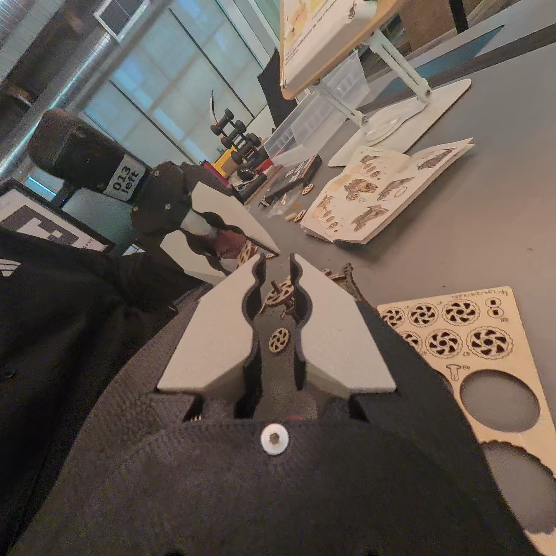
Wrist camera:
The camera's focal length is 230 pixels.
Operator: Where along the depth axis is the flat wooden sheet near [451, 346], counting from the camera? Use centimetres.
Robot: 15.8
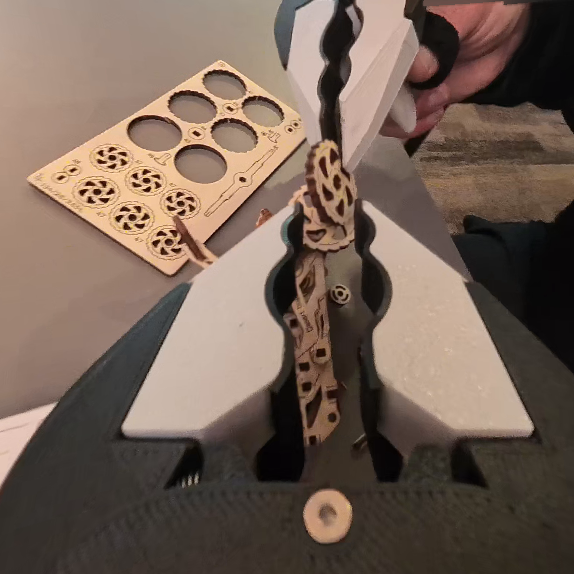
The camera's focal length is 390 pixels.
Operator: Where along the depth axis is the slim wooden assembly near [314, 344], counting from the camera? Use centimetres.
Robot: 16.2
